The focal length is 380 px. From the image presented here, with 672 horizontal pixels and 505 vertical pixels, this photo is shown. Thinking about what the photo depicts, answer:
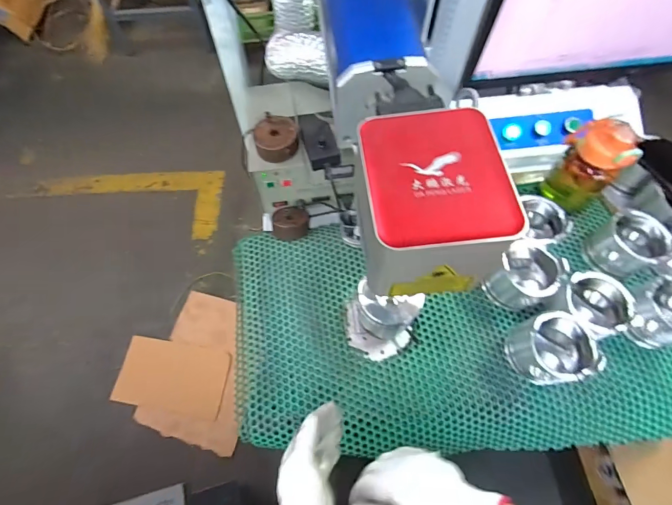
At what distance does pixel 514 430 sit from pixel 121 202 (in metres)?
1.71

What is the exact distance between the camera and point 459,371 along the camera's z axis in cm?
61.1

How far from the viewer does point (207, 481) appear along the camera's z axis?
1.24 m

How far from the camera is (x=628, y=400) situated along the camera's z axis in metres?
0.62

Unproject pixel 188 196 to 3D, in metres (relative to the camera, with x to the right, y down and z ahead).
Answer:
(-0.726, -0.274, 1.784)

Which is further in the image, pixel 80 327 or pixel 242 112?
pixel 80 327

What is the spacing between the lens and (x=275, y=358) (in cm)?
61.7

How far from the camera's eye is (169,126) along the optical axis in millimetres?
2019

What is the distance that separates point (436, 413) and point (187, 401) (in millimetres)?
1134

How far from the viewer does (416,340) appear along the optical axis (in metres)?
0.63

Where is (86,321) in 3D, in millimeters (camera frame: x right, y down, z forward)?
(-1041, 284, 1503)

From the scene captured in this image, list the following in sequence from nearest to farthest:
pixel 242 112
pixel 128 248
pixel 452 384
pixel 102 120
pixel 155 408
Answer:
pixel 452 384 → pixel 242 112 → pixel 155 408 → pixel 128 248 → pixel 102 120

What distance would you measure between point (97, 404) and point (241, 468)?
64.9 cm

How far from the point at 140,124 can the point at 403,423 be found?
6.638 ft

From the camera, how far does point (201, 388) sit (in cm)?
143.9

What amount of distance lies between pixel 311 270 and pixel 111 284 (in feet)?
4.41

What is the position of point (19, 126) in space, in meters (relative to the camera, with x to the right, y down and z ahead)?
(-1.637, -0.647, 1.811)

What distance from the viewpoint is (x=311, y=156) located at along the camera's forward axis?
24.56 inches

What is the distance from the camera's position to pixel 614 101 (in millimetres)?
805

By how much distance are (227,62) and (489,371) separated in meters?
0.68

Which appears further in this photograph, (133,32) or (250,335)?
(133,32)

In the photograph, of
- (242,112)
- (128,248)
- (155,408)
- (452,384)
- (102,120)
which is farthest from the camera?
(102,120)

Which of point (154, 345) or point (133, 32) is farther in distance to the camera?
point (133, 32)
